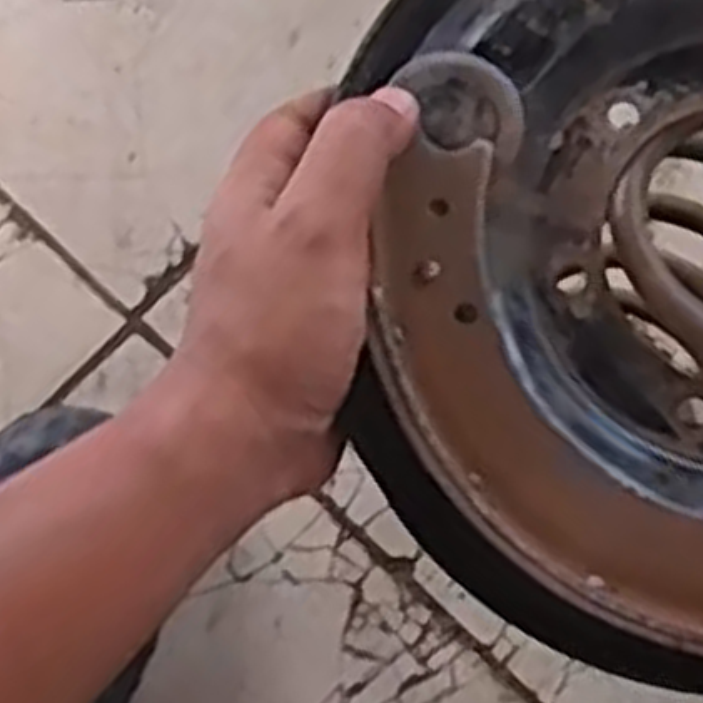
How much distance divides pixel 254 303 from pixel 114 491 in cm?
6.3

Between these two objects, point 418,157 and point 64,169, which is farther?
point 64,169

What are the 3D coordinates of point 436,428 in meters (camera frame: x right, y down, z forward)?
(0.025, 0.022, 0.390)

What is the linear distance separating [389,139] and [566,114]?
0.078 m

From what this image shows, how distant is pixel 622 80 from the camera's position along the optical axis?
0.429 m

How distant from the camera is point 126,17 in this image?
0.779 m

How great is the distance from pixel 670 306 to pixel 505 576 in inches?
3.82

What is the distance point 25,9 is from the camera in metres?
0.785

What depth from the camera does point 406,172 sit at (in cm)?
39.0

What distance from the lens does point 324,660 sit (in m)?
0.700

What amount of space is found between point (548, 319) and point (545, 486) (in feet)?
0.198

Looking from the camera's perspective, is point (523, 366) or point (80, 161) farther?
point (80, 161)

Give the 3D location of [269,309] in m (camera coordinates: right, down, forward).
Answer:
(-0.022, -0.012, 0.365)

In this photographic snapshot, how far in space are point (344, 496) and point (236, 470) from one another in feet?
1.167

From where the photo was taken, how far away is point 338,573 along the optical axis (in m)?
0.710

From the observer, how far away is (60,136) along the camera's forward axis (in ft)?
2.502

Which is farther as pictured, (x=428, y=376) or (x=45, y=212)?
(x=45, y=212)

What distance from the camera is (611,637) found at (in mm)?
407

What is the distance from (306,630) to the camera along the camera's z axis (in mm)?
704

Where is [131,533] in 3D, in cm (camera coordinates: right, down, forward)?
(-5.7, 4.7, 35.4)

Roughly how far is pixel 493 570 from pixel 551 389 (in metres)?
0.058
